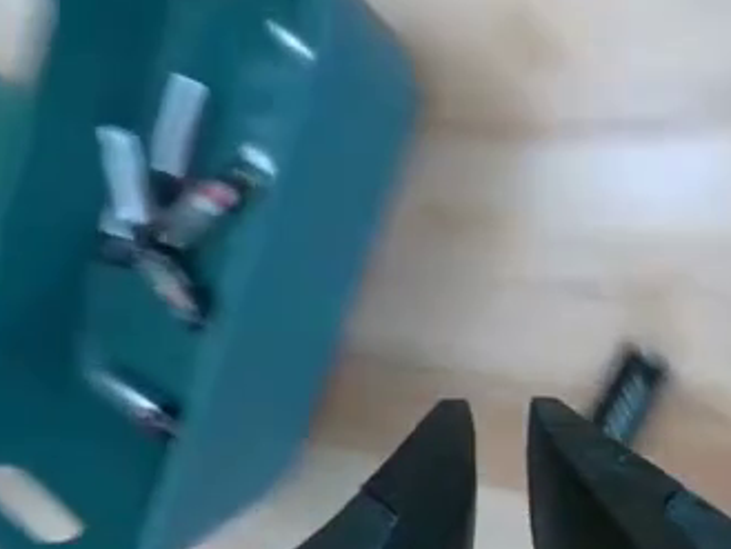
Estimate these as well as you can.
At what distance from the camera does the surface at (509, 30) appear? No need to be exact.
0.22 m
For this image, determine the depth of the surface at (274, 125). No need to be exact.
0.26 m
Which object, the surface at (167, 12) or the surface at (407, 338), has more distance to the camera?
the surface at (167, 12)
